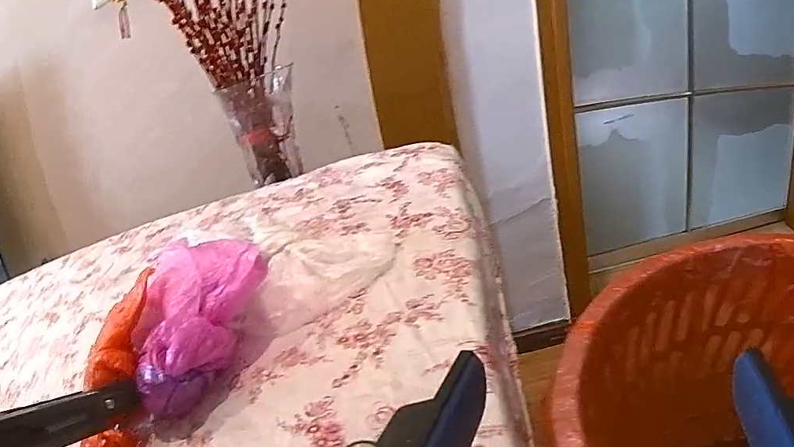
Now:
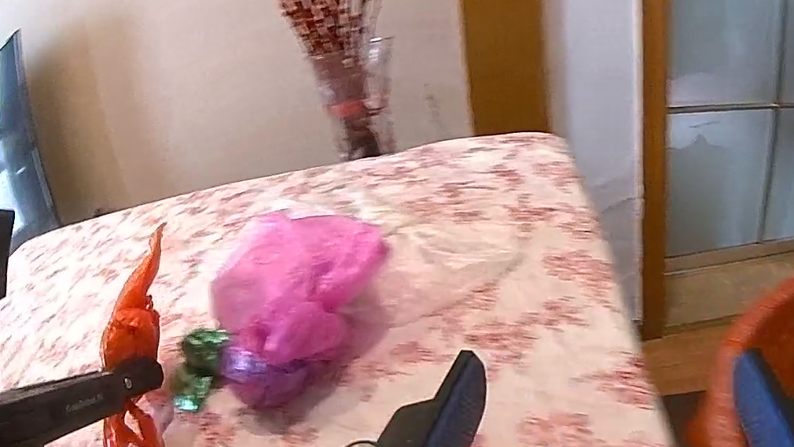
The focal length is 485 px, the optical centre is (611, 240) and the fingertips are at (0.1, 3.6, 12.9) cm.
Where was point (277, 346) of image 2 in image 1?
[173, 359]
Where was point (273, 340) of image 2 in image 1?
[170, 353]
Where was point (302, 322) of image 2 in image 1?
[192, 335]
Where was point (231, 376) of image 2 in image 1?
[142, 390]
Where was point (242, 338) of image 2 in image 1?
[148, 355]
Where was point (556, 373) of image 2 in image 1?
[410, 365]
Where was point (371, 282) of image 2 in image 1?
[257, 298]
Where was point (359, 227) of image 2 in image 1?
[244, 247]
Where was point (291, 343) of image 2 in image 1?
[183, 354]
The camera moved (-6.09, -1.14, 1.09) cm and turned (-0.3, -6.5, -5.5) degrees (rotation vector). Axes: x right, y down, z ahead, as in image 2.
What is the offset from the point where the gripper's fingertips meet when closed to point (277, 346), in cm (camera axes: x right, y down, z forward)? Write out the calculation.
Same point in image 1: (173, 359)
Lens distortion: too large to triangulate
Depth ≈ 20.1 cm
Right of the camera ≈ -17.1 cm
Down from the camera ≈ 5.4 cm
From the fingertips = (right, down, depth) − fingertips = (-17.1, 5.4, 20.1) − (0.1, 3.6, 12.9) = (-17.2, 1.8, 7.2) cm
Between the fingers? no
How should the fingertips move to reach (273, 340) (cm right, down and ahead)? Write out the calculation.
Same point in image 1: (170, 353)
Lens distortion: too large to triangulate
Depth ≈ 20.1 cm
Right of the camera ≈ -17.3 cm
Down from the camera ≈ 5.1 cm
From the fingertips = (right, down, depth) − fingertips = (-17.3, 5.1, 20.1) − (0.1, 3.6, 12.9) = (-17.4, 1.5, 7.2) cm
Between the fingers? no
